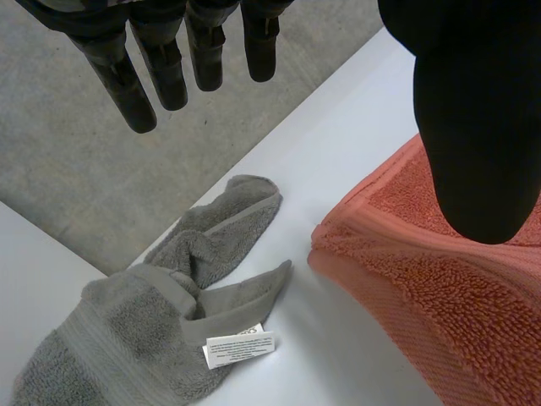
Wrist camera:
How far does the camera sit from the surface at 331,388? around 180 mm
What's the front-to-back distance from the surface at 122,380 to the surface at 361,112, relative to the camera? around 147 mm
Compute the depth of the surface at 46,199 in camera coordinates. around 607 mm
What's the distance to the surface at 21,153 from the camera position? around 574 mm
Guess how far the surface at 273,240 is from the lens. around 335 mm
